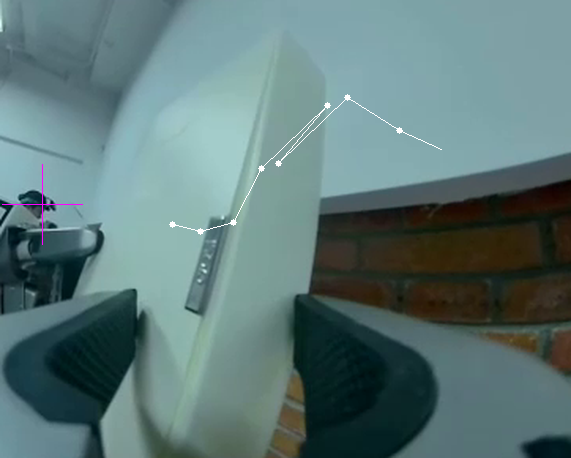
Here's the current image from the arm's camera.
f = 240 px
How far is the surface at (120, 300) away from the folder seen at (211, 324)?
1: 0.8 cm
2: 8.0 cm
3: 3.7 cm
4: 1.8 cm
3

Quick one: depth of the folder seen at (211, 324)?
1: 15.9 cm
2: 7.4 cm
2

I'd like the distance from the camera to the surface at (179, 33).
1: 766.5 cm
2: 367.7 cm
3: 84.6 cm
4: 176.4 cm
3

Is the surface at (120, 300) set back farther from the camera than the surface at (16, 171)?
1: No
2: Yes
1

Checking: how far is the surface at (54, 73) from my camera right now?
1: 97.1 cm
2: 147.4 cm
2

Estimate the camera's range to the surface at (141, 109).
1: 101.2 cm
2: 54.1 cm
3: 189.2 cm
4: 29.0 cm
1

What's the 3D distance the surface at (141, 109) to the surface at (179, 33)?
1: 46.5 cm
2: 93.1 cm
1

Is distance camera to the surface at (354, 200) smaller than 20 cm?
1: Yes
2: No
2

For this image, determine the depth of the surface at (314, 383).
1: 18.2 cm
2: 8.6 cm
2

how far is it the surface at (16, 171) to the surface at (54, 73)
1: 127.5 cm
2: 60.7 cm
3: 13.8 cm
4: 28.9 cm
1

